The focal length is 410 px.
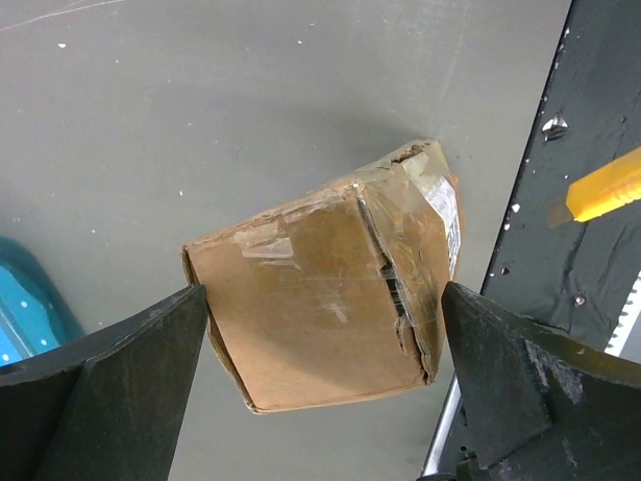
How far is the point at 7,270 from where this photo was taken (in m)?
0.405

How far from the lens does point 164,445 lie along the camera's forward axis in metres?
0.110

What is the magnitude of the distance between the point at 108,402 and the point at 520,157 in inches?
13.04

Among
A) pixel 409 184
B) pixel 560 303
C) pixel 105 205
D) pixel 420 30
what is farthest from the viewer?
pixel 105 205

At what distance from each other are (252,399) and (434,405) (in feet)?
1.010

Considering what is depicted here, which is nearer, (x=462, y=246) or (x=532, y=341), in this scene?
(x=532, y=341)

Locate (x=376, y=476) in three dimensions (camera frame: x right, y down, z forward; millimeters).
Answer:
(62, 262, 447)

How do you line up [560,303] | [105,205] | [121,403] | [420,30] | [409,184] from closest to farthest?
[121,403] → [409,184] → [420,30] → [560,303] → [105,205]

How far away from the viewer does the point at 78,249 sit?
16.39 inches

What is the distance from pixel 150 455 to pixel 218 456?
1.410 feet

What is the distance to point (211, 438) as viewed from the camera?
1.533 ft

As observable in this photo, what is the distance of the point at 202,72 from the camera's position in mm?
343

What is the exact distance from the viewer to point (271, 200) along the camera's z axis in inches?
14.49

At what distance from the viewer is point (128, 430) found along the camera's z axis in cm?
9.1

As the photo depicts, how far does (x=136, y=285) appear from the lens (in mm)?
419

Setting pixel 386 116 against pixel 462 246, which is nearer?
pixel 386 116

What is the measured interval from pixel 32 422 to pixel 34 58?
41.4cm

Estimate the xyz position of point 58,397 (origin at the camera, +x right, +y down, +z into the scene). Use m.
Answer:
(-0.044, 0.026, 0.068)

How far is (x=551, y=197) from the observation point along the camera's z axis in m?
0.327

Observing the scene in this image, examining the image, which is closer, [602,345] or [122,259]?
[602,345]

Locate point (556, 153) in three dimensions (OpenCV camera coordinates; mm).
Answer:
(185, -68, 317)

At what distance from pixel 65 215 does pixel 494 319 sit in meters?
0.430

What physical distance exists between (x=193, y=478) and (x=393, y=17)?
1.766 ft
